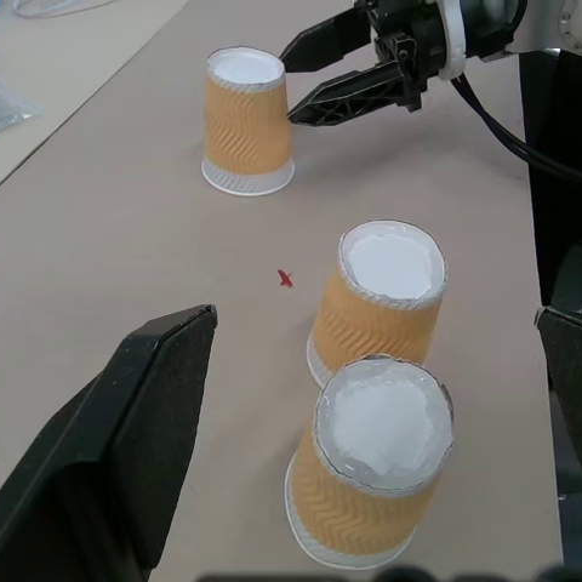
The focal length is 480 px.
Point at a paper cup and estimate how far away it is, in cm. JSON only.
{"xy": [247, 154], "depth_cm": 33.2}
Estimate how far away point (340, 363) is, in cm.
23.5
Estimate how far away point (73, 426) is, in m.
0.06
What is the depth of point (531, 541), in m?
0.22
